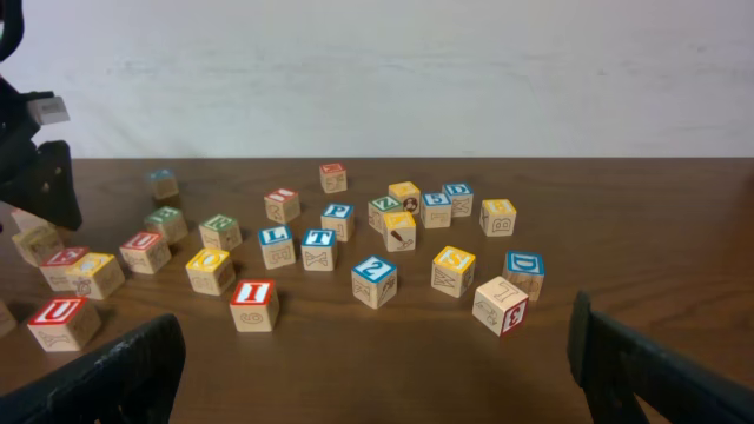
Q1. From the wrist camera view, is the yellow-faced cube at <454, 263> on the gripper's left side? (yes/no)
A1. no

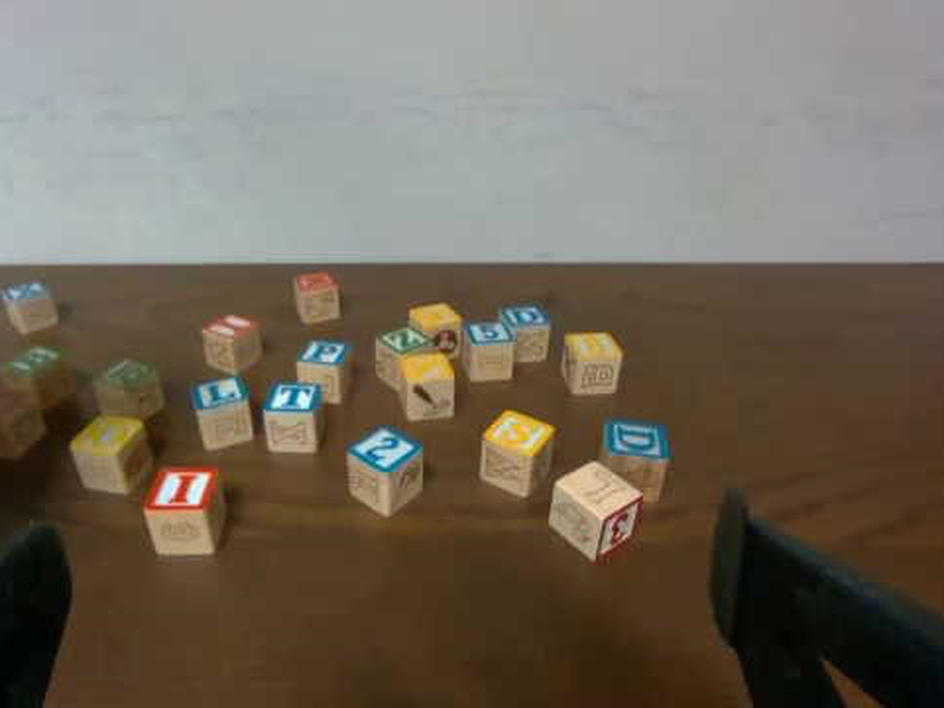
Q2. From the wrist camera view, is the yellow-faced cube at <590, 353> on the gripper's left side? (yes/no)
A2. no

